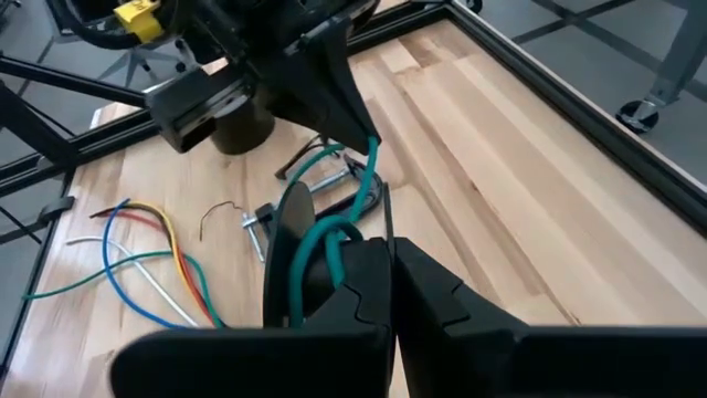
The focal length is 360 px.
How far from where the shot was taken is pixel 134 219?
51.9 centimetres

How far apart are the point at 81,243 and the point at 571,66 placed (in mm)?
1898

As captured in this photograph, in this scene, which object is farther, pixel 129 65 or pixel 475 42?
pixel 129 65

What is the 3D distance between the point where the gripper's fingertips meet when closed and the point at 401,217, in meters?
0.301

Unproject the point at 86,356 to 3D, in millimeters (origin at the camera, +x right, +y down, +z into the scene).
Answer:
(-299, 181, 397)

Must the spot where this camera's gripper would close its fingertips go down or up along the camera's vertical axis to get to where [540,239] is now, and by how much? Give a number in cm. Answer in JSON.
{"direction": "down", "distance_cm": 2.4}

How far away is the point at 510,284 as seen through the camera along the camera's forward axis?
330 millimetres

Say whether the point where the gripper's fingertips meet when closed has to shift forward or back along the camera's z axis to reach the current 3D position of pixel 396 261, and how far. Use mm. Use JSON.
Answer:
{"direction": "back", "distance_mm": 23}

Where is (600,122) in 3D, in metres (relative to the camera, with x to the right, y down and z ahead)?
(0.280, -0.083, 0.399)

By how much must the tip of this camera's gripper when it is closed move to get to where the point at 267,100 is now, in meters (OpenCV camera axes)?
(-0.064, -0.079, 0.116)

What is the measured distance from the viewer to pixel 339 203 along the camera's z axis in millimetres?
425

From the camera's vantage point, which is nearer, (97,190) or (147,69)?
(97,190)

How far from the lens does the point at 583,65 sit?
63.04 inches

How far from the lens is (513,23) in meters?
1.939

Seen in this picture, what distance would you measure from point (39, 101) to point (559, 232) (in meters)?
3.741

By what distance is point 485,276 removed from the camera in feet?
1.120

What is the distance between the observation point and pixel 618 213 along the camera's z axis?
0.345 meters

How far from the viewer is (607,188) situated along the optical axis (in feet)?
1.193

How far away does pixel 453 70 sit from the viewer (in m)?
0.545

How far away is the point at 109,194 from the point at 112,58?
2.909 metres

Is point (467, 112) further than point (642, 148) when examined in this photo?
Yes

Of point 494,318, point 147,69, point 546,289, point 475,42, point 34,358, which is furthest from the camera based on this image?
point 147,69

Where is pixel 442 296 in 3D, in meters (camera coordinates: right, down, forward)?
(0.017, 0.019, 0.068)

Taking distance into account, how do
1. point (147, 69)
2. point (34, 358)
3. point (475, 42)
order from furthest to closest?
point (147, 69) → point (475, 42) → point (34, 358)

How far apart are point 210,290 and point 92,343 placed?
0.148 m

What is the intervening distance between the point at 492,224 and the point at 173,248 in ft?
1.241

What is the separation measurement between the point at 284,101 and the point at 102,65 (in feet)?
10.836
